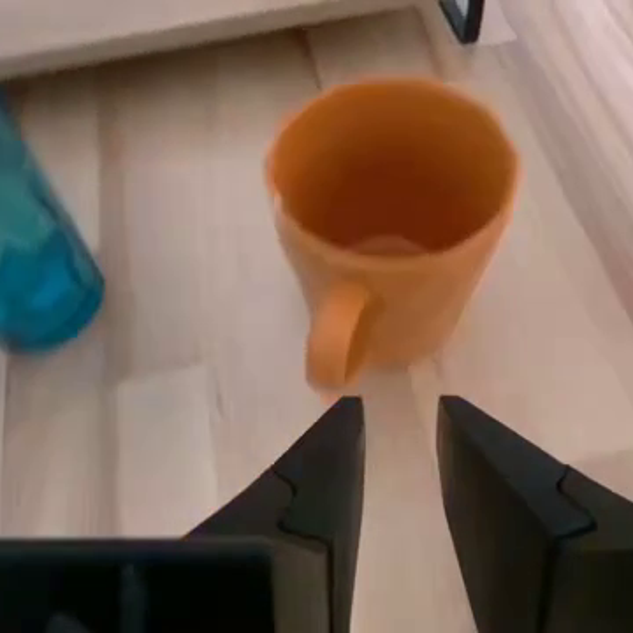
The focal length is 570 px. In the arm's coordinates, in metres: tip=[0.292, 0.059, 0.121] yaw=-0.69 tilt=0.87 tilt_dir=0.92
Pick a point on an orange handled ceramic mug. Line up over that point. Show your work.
Orange handled ceramic mug: at (391, 157)
Going straight down, the gripper lands at: (394, 531)
Offset right in the picture ≈ 0.002 m
Offset up in the picture ≈ 0.138 m
Picture right, in the arm's axes = (cos(yaw), sin(yaw)) = (cos(-0.69), sin(-0.69)) = (0.771, -0.637)
Picture up, in the arm's axes = (-sin(yaw), cos(yaw)) = (0.637, 0.771)
Move = offset right * picture right + offset up * picture up = 0.002 * (0.771, -0.637) + 0.138 * (0.637, 0.771) = (0.089, 0.105) m
New position = tip + move = (0.292, 0.059) + (0.089, 0.105) = (0.381, 0.164) m
Distance to move = sqrt(0.089^2 + 0.105^2) = 0.138 m
Lined up before the move (within 0.02 m)? 0.138 >= 0.02, so no
